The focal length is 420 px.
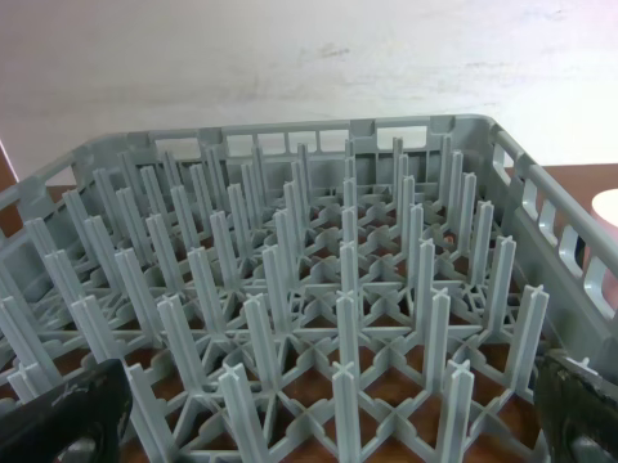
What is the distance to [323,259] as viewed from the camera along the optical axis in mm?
388

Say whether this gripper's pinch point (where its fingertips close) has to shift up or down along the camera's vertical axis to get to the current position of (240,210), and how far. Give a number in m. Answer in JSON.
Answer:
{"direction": "up", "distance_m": 0.054}

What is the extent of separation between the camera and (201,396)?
279 millimetres

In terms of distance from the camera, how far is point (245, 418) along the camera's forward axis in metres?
0.21

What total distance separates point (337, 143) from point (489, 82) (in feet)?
0.72

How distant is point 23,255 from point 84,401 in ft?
1.29

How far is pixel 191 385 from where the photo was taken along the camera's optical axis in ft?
0.92

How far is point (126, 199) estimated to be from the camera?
41.1 centimetres

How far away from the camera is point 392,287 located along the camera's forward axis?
35.8cm

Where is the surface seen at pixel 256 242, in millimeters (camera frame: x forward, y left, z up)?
(457, 55, -12)

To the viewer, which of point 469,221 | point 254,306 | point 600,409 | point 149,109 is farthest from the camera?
point 149,109

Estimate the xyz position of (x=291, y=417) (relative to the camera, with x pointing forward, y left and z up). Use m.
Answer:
(0.264, 0.011, -0.117)

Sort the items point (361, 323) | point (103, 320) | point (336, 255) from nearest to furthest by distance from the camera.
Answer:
point (103, 320) < point (361, 323) < point (336, 255)

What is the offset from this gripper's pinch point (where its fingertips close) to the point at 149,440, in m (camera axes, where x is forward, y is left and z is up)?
(0.135, 0.091, -0.079)

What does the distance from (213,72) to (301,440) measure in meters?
0.49

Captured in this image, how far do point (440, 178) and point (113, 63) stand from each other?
462mm

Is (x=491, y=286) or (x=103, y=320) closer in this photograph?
(x=103, y=320)

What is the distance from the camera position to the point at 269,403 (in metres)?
0.27

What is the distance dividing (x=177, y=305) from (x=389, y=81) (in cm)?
43.0

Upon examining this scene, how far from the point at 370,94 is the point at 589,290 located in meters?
0.39

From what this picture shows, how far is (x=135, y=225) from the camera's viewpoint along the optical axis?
42.1cm

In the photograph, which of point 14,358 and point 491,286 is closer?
point 491,286

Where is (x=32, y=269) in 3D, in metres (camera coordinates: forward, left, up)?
(0.414, 0.263, -0.036)

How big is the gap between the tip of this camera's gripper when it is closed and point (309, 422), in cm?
17.8

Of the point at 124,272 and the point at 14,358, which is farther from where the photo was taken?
the point at 14,358

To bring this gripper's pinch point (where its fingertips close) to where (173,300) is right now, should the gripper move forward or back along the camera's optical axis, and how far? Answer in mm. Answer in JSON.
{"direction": "forward", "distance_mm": 153}

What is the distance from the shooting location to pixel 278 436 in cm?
25.7
